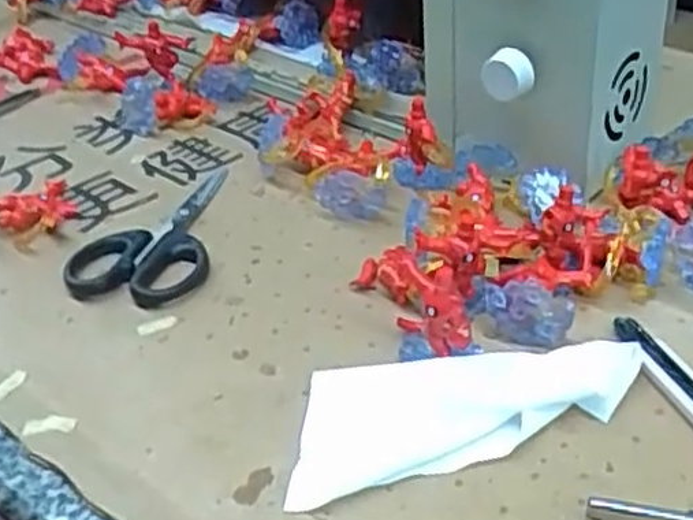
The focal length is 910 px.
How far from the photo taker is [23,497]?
1.205 ft

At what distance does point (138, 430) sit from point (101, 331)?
0.248 feet

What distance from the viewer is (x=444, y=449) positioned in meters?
0.344

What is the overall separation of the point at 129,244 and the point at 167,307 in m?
0.062

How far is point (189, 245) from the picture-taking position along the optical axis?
47.9cm

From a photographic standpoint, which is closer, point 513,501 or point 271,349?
point 513,501

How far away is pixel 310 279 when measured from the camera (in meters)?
0.457

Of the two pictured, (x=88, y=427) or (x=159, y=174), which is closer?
(x=88, y=427)

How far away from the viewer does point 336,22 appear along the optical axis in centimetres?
61.9

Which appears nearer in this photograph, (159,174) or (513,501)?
(513,501)

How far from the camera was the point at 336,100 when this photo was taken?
0.598m

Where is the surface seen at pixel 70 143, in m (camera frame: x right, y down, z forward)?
(-0.174, -0.075, 0.609)

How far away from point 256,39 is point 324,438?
0.407 meters

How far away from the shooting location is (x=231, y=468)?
1.167ft

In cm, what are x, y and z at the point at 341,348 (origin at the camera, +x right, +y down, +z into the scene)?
(-0.2, 3.9, 40.6)

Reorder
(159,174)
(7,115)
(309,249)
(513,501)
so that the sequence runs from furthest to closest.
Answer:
1. (7,115)
2. (159,174)
3. (309,249)
4. (513,501)

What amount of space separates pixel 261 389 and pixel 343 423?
46mm

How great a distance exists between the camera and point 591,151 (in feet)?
1.550

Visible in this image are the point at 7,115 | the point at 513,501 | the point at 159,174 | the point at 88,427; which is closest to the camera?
the point at 513,501

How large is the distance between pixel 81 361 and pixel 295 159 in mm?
185

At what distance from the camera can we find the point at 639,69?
49.1 cm

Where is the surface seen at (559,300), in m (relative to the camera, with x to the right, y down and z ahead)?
(0.091, 0.017, 0.384)

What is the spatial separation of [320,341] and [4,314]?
0.155 meters
